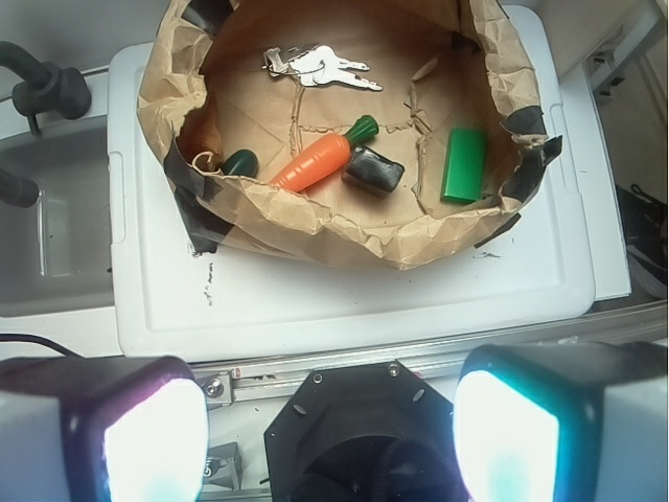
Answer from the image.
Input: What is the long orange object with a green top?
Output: It is a toy carrot.
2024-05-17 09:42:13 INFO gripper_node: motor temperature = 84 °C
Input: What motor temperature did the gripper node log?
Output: 84 °C
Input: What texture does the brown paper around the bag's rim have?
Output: Crumpled and creased
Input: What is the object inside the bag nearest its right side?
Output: A green rectangular block
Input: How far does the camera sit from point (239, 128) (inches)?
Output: 12.0 inches
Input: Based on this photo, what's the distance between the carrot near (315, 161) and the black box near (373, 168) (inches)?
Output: 2.0 inches
